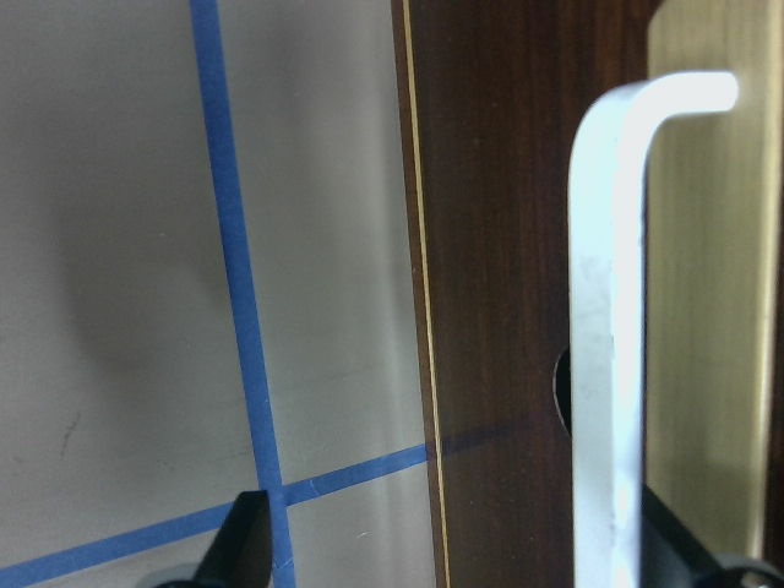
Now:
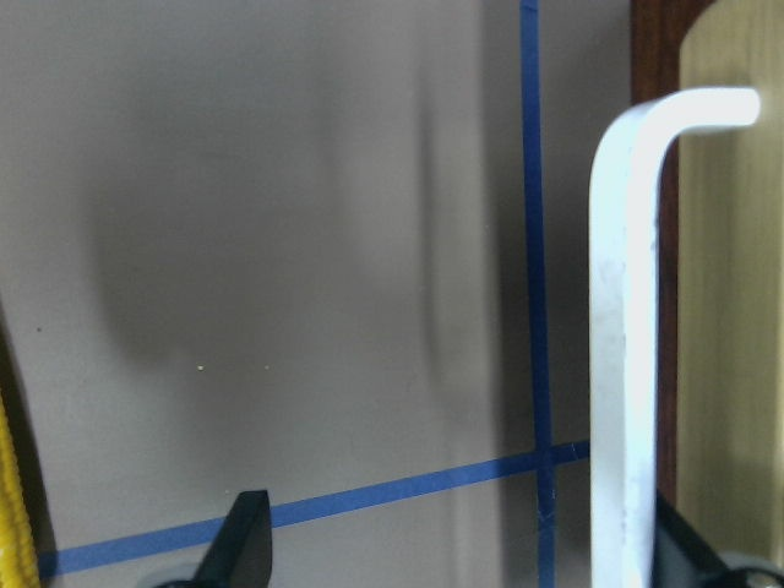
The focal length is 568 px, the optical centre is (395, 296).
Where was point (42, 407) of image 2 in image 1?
out of view
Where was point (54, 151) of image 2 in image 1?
out of view
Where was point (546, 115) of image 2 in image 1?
[237, 91]
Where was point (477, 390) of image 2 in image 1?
[169, 432]
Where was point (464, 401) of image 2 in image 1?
[153, 446]
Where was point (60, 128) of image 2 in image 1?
out of view
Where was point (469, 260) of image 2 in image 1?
[141, 276]
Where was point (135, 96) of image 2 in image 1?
out of view
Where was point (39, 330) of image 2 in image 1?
out of view
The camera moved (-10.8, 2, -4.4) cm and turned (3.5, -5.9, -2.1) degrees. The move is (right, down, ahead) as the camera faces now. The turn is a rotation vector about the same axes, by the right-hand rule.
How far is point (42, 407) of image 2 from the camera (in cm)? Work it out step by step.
Same point in image 1: out of view, so can't triangulate
Depth: about 21.3 cm
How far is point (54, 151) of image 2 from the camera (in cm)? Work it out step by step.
Same point in image 1: out of view, so can't triangulate
Depth: about 20.6 cm
